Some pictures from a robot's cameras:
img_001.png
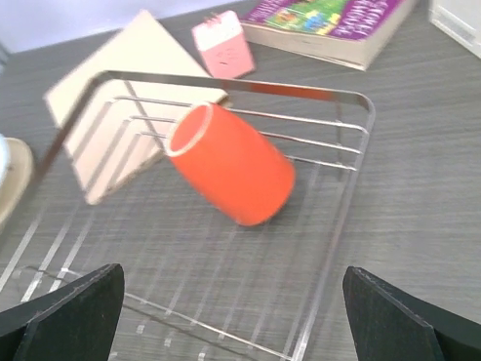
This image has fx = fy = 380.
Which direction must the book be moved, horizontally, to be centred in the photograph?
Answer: Left
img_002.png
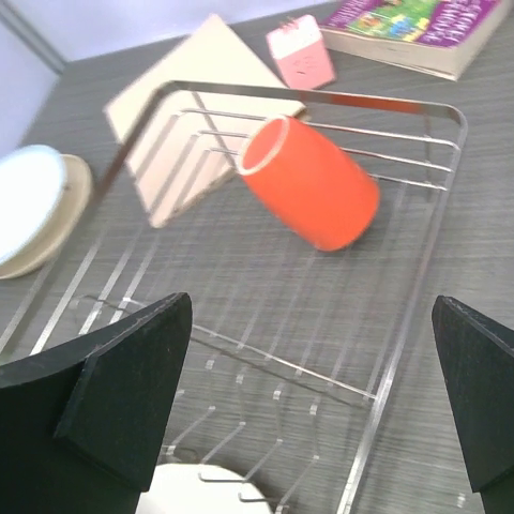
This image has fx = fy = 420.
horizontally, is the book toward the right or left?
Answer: Right
